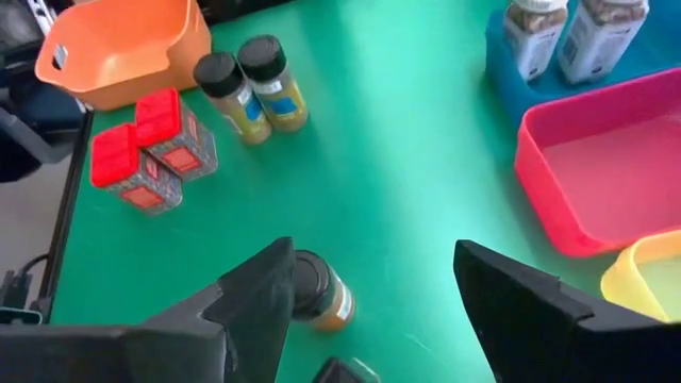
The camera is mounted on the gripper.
[request] Which border of the image, left or right, is nearer to the blue tray at [651, 56]?
[reply] Right.
[request] Suppose the robot wants the pink bin at [599, 153] to leave its view as fast as possible. Should it rotate the camera right or left?
[reply] Left.
